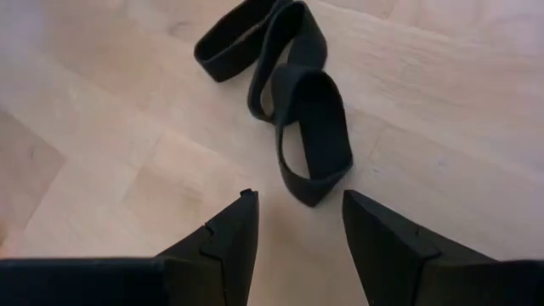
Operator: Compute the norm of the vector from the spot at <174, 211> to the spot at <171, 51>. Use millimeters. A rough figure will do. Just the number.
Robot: 94
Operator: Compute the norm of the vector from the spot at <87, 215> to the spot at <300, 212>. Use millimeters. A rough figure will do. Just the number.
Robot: 121
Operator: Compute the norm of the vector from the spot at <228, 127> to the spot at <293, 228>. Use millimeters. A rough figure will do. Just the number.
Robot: 60
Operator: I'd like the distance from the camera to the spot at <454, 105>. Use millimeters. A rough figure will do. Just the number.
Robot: 112
